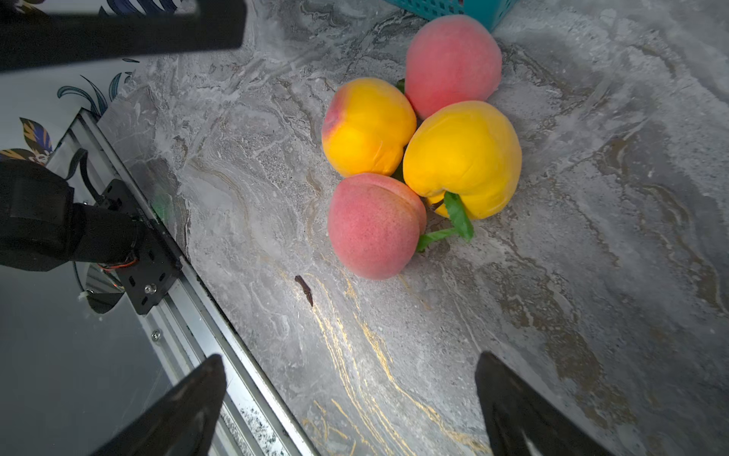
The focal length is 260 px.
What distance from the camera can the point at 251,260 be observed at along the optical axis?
0.28 metres

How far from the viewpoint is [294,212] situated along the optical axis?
0.917 feet

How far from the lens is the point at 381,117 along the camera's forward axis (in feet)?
0.64

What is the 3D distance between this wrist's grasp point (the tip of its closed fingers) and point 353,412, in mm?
161

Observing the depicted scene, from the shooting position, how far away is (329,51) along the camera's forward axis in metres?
0.31

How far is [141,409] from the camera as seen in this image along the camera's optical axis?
0.928 feet

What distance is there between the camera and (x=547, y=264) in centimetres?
19.8

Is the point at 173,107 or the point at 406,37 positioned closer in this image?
the point at 406,37

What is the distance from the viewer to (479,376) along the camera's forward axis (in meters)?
0.10

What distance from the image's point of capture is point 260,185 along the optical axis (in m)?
0.30

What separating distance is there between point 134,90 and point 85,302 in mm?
319

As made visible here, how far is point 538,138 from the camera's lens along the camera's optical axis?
219mm

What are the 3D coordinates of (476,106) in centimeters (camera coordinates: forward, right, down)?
(17.3, 8.4, -7.4)

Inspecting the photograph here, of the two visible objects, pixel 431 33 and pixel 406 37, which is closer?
pixel 431 33

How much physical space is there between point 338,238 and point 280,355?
0.14 meters

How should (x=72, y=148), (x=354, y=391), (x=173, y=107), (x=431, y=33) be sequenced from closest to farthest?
(x=431, y=33), (x=354, y=391), (x=173, y=107), (x=72, y=148)

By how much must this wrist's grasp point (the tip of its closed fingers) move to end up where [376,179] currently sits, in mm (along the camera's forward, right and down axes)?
(100, 17, -82)

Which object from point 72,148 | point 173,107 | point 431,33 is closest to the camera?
point 431,33

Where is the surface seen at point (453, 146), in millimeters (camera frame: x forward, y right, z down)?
(165, 65, -47)

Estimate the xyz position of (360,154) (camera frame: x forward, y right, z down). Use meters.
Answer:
(0.202, 0.005, -0.051)

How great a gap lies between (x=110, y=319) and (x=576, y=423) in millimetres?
490

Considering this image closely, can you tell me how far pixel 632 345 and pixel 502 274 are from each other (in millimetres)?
87

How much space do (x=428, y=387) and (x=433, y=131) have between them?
7.27 inches

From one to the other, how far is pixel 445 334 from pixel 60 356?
1.628 ft

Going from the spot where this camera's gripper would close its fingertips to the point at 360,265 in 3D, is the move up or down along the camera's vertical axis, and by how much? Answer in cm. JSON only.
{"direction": "up", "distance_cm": 2.2}

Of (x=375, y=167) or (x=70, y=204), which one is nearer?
(x=375, y=167)

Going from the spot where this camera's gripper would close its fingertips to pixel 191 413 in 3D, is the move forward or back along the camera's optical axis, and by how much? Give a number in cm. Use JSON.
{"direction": "back", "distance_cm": 2.1}
